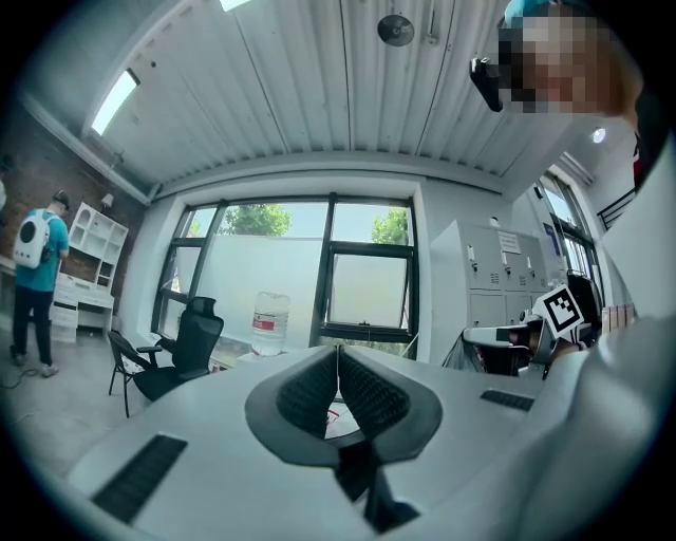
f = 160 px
<question>Find the distance between pixel column 241, row 210 and the camera. [metres] A rough figure will do.</question>
<answer>2.2</answer>
<question>Pixel column 246, row 229: less than 0.9 m from camera? (yes/no)</question>
<answer>no</answer>
<question>At what distance from the camera does pixel column 357, row 327 appear in metres? A rough figure will do.</question>
<answer>1.6</answer>
<question>Is the gap between the camera and pixel column 225, row 356 smaller than 4 m? (yes/no)</question>
<answer>yes</answer>
<question>depth from camera for pixel column 190, row 268
[metres] A rough figure will do.</question>
<answer>2.1</answer>
